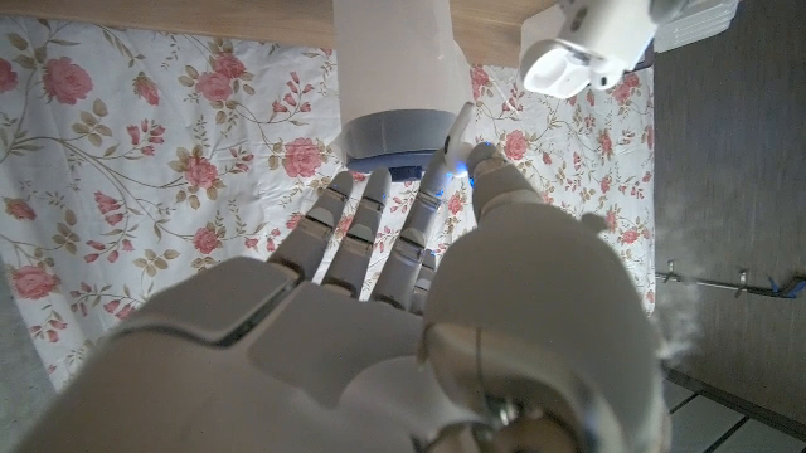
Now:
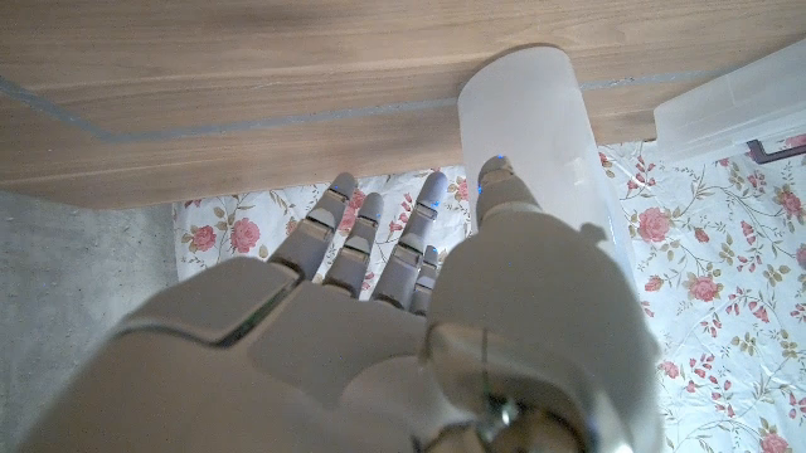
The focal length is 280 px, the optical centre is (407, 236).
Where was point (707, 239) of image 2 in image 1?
[550, 162]
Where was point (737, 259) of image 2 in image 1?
[566, 181]
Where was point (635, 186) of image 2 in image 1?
[507, 109]
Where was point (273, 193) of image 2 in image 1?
[110, 33]
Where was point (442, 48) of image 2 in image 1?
out of view
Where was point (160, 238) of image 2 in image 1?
out of view
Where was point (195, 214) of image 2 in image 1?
out of view
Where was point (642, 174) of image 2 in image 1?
[514, 99]
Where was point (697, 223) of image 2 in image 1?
[545, 148]
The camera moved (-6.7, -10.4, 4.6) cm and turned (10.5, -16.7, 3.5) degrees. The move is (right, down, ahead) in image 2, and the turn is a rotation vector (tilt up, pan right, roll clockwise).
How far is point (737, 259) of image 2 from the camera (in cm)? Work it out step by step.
Match in image 1: (566, 181)
Lens distortion: small
With the camera's turn undone = (566, 181) rotated by (-10.5, 16.7, -3.5) degrees = (690, 212)
Parallax in x = 690 - 737 = -47 px
Pixels from centre = 690 - 407 = 283 px
Depth = (focal length · move right - pixels from centre · move ahead) / parallax = (280 · (-6.7) - 283 · 4.6) / (-47) = (-1876 - 1301.8) / (-47) = -3177.8 / (-47) = 67.6 cm
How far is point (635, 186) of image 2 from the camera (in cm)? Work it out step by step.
Match in image 1: (507, 109)
Lens distortion: small, but non-square pixels can throw off triangulation
Depth ≈ 69.3 cm
